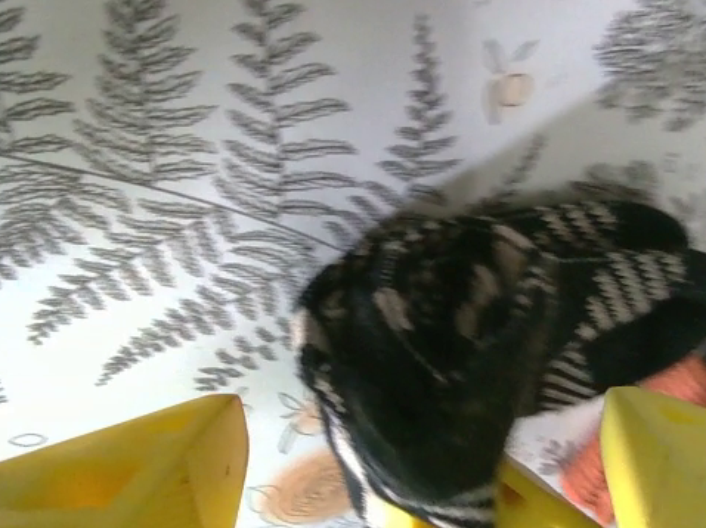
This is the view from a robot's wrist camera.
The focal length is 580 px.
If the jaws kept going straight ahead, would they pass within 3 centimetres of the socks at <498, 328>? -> yes
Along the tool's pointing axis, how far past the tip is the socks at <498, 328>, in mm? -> 22 millimetres
